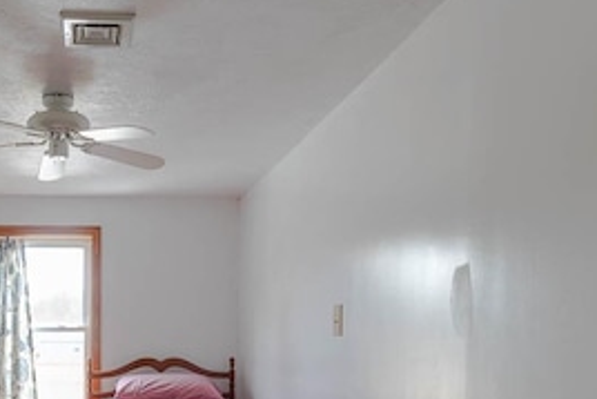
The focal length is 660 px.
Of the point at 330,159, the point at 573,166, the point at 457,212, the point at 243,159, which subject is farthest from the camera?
the point at 243,159

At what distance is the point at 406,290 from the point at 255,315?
2.28 m

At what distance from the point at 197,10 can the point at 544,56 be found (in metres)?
0.97

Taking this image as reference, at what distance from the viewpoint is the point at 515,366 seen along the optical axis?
171 centimetres

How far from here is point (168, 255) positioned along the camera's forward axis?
491 cm

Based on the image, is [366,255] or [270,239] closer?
[366,255]

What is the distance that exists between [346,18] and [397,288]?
90cm

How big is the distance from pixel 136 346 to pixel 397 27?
3.25 m

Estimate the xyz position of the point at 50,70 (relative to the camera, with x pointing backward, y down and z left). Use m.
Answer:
(-2.45, -0.49, 0.94)

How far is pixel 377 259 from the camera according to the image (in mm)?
2577

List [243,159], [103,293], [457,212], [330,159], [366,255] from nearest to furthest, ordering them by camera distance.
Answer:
[457,212] < [366,255] < [330,159] < [243,159] < [103,293]

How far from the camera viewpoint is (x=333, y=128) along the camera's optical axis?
318 centimetres

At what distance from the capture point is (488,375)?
5.94ft

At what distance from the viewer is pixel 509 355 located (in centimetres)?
174

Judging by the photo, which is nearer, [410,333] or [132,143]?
[410,333]

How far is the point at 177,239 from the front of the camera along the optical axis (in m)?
4.95

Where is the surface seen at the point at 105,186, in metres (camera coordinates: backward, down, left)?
(-4.47, -0.10, 1.34)

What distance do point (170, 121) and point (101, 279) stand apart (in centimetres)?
205

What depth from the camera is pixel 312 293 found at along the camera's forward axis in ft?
10.8

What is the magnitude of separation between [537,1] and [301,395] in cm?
223

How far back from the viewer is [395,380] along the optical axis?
2.35 meters

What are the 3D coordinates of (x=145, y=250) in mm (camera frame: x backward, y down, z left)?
(-4872, 384, 1153)

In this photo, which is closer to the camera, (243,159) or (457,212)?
(457,212)
